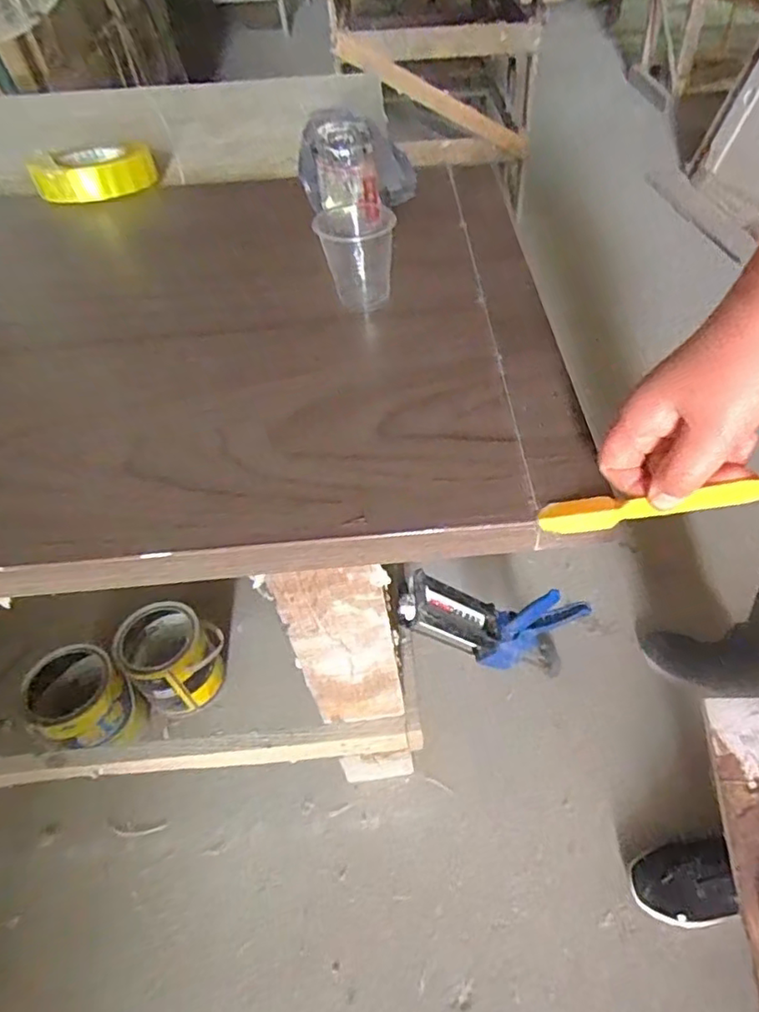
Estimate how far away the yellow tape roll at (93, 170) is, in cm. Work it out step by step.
Edges: (32, 184), (158, 167)
Actual size ~ 14.0 cm
Apparent size = sqrt((158 - 32)**2 + (184 - 167)**2) = 127 px
Focal length ~ 610 px
Distance from the camera = focal length * actual size / apparent size = 610 * 14.0 / 127 = 67.2 cm
